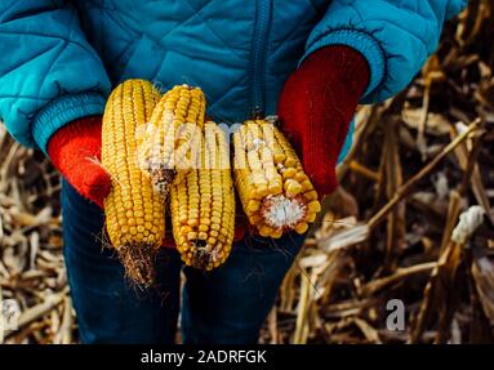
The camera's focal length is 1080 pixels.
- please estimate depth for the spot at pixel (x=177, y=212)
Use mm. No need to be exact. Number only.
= 1010
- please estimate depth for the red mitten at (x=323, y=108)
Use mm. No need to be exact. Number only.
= 1041
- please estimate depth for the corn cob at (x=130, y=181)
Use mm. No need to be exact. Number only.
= 1007
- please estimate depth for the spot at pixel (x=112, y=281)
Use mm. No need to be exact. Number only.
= 1241
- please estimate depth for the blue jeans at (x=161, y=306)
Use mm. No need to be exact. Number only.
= 1296
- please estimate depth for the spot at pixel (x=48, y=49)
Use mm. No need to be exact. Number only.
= 1082
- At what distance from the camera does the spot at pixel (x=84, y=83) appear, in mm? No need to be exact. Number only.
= 1065
